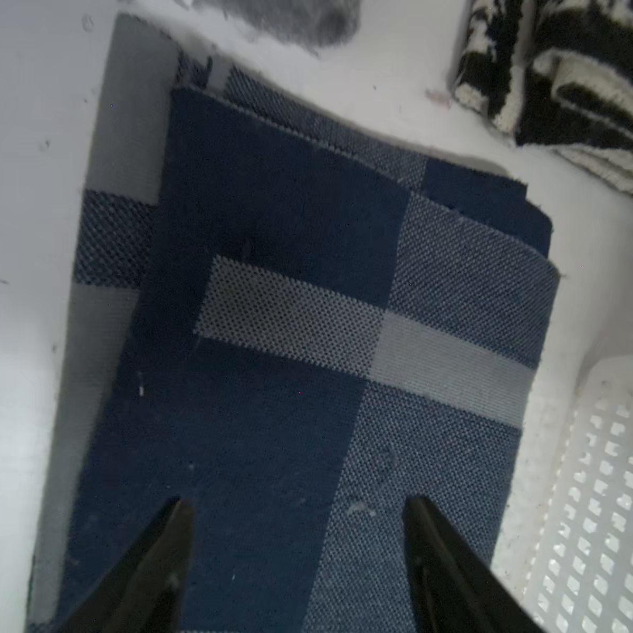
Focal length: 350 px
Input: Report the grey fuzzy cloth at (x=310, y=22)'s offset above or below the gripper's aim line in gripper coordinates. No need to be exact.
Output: 12 centimeters up
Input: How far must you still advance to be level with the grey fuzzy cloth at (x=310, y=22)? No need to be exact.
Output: 12 centimeters
